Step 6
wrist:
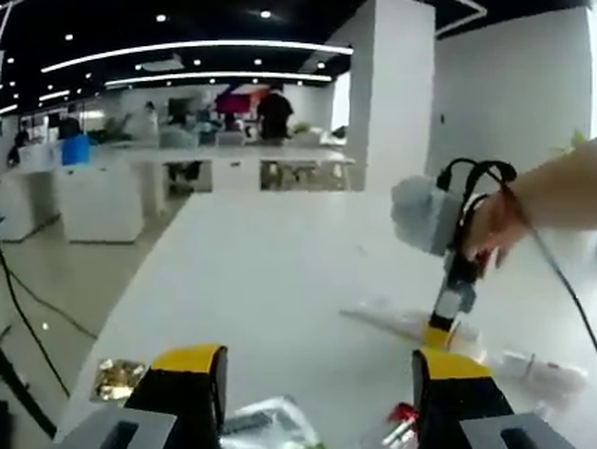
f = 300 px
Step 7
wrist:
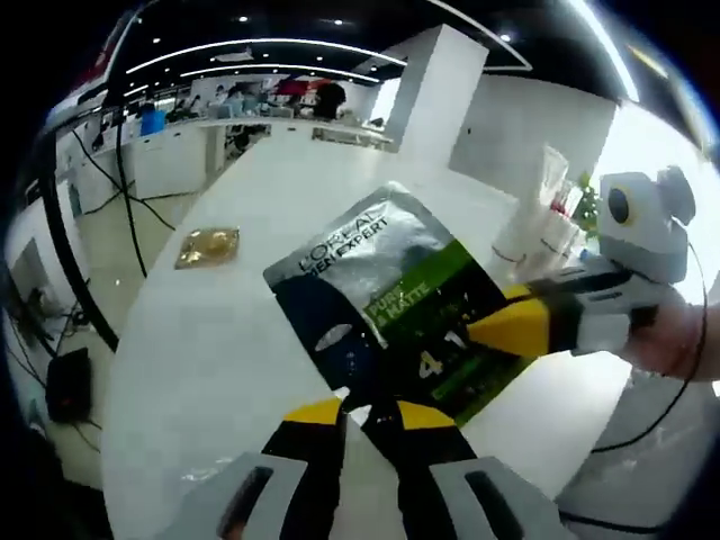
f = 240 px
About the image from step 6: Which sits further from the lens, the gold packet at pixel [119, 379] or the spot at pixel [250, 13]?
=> spot at pixel [250, 13]
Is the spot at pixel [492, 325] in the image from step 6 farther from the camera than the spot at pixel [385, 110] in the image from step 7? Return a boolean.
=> False
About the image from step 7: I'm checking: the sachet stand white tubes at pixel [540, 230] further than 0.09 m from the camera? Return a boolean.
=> True
